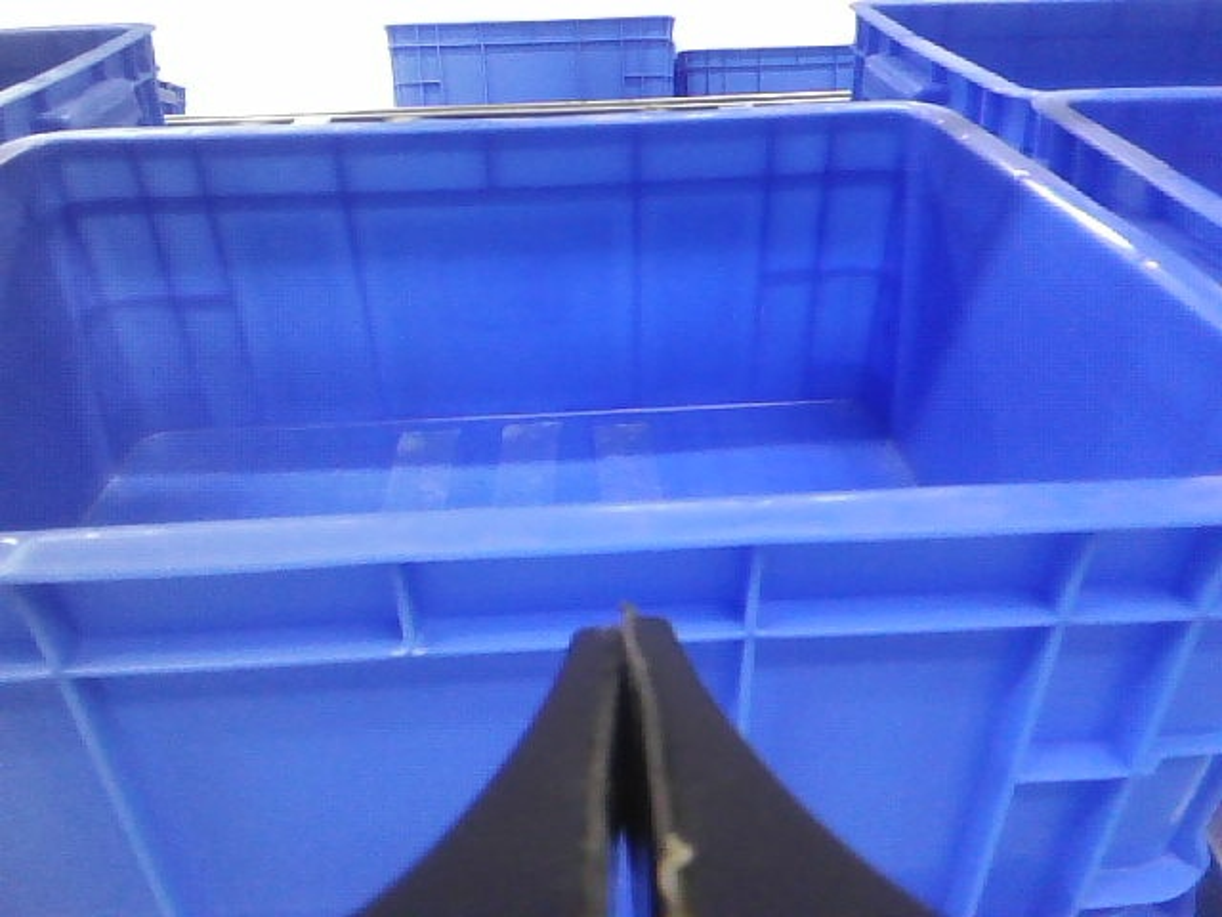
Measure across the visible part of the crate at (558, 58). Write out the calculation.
Real size ≈ 36.3 cm
Edges: (393, 65), (673, 56)
Apparent size = √((673 − 393)² + (65 − 56)²) = 280 px
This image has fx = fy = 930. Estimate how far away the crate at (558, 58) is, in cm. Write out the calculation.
Distance from the camera = focal length × real size ÷ apparent size = 930 × 36.3 ÷ 280 = 120.6 cm
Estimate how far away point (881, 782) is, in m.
0.213
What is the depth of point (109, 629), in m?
0.176
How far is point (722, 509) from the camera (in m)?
0.169
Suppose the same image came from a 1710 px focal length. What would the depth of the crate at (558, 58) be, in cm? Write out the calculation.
Distance from the camera = focal length × real size ÷ apparent size = 1710 × 36.3 ÷ 280 = 221.7 cm
